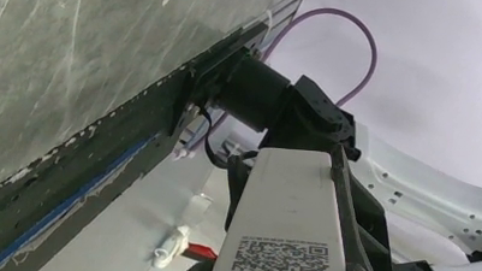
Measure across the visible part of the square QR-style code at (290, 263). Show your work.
True size ≈ 2.5 cm
Endpoints: (234, 259), (329, 267)
Apparent size = sqrt((329 - 234)^2 + (267 - 259)^2) = 95 px
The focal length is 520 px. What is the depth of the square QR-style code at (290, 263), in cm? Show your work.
Depth = focal length * true size / apparent size = 520 * 2.5 / 95 = 13.7 cm
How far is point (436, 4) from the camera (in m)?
0.695
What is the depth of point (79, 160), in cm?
31.8
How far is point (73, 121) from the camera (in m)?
0.277
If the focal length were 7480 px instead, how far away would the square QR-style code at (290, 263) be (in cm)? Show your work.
Depth = focal length * true size / apparent size = 7480 * 2.5 / 95 = 196.8 cm
